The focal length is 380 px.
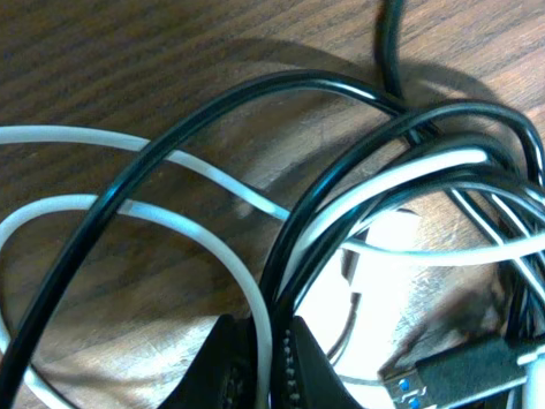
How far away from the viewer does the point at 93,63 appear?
0.268 feet

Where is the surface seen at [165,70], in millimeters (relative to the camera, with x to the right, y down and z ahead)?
(-25, -31, 85)

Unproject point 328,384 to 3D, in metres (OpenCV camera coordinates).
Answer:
(0.009, 0.030, 0.062)

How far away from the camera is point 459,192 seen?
103mm

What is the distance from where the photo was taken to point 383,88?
9.8 centimetres

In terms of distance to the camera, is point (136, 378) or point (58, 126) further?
point (136, 378)

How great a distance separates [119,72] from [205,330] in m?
0.071

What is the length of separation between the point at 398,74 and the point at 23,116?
0.295 ft

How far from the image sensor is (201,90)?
88 millimetres

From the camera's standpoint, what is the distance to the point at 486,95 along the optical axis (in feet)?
0.345

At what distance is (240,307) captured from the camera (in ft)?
0.348

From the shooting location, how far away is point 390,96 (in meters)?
0.095

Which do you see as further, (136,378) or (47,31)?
(136,378)

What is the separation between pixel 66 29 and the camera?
0.258 ft

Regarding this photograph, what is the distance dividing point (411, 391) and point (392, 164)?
0.072m

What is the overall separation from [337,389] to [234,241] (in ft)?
0.160

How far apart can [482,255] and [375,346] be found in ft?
0.140

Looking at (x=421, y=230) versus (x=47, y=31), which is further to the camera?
(x=421, y=230)

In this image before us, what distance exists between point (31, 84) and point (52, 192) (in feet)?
0.081

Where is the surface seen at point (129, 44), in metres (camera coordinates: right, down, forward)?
(-0.032, -0.036, 0.082)

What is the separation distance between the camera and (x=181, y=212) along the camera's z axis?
0.095 meters
